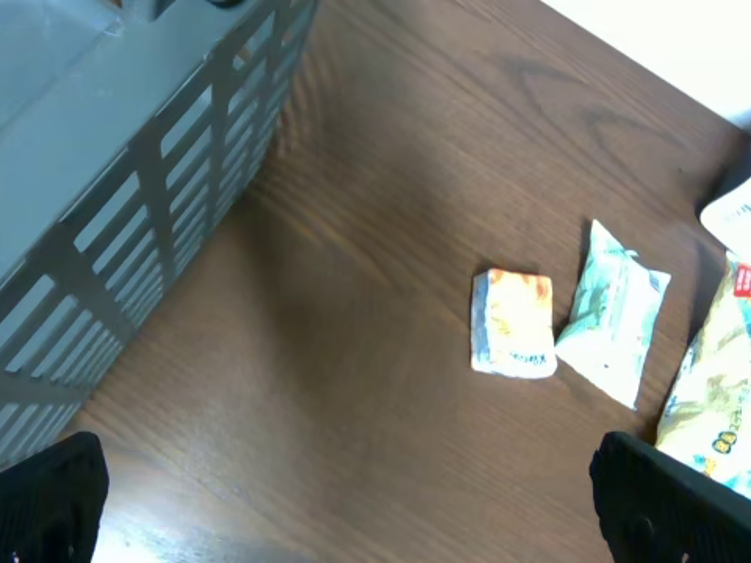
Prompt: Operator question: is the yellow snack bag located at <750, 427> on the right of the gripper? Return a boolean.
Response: true

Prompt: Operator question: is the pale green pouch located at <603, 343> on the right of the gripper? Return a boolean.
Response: true

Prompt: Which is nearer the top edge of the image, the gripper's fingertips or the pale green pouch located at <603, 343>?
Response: the pale green pouch located at <603, 343>

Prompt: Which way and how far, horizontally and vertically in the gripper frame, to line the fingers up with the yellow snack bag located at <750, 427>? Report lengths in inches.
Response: 11 in right, then 7 in down

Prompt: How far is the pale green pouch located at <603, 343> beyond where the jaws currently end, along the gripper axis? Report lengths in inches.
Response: 9 in

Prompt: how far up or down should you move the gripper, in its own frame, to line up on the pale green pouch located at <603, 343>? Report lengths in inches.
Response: 5 in down

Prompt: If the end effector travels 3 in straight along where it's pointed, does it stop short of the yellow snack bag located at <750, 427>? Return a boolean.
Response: true

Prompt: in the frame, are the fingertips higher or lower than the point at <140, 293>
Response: lower

